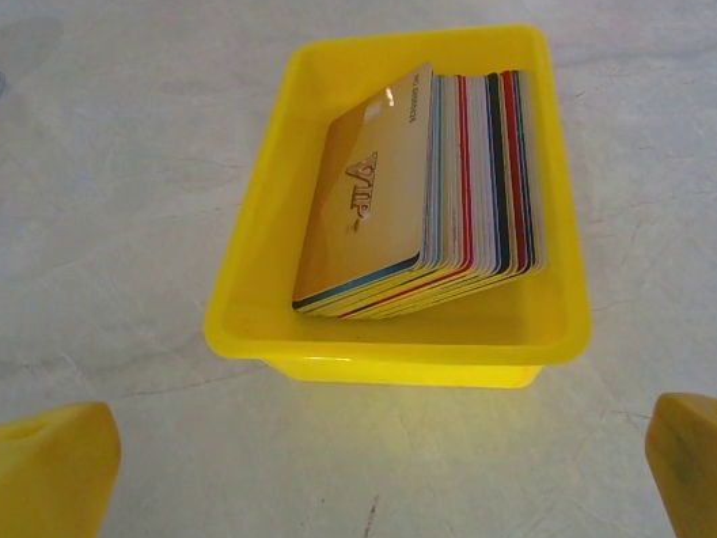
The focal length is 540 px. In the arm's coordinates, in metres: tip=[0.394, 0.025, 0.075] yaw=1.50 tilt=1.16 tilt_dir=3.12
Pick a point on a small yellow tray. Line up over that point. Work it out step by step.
Small yellow tray: at (253, 307)
Spot straight below the gripper: (407, 509)
Gap right in the picture ≈ -0.039 m
Gap up in the picture ≈ 0.046 m
Picture right, in the arm's axes = (cos(yaw), sin(yaw)) = (cos(1.50), sin(1.50)) = (0.071, 0.997)
Picture up, in the arm's axes = (-sin(yaw), cos(yaw)) = (-0.997, 0.071)
Move = gap right · picture right + gap up · picture up = -0.039 · (0.071, 0.997) + 0.046 · (-0.997, 0.071) = (-0.049, -0.036) m
Target = tip + move = (0.394, 0.025) + (-0.049, -0.036) = (0.345, -0.011) m
Distance to move = √((-0.049)² + (-0.036)²) = 0.061 m
Lined up before moving (within 0.02 m)? 0.061 ≥ 0.02, so no
